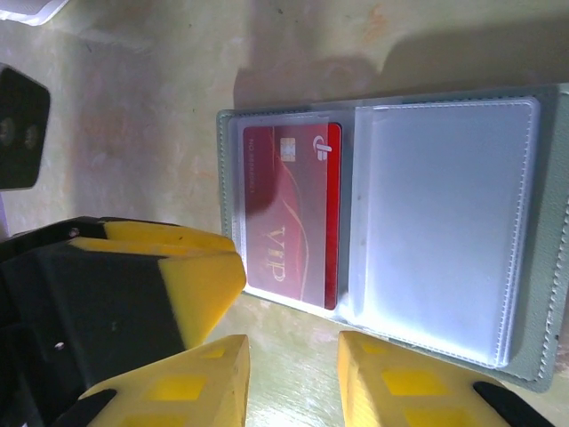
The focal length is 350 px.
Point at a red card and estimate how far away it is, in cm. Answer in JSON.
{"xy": [291, 164], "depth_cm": 16.2}
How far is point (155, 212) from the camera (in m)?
0.254
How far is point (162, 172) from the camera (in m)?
0.241
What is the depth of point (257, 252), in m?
0.184
